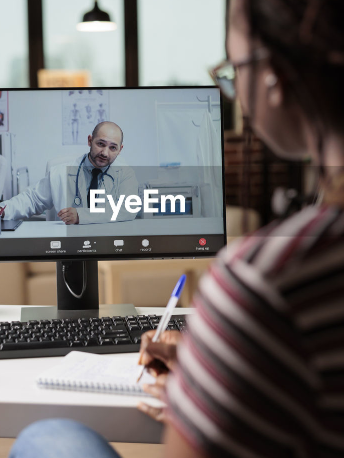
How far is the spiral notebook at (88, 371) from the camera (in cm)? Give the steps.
Edge pixels: (42, 376), (152, 382)
True span ≈ 16.0 cm
Span in the image = √((152 − 42)² + (382 − 376)²) = 110 px
Focal length ≈ 650 px
Depth = focal length × true span / span in the image = 650 × 16.0 / 110 = 94.5 cm
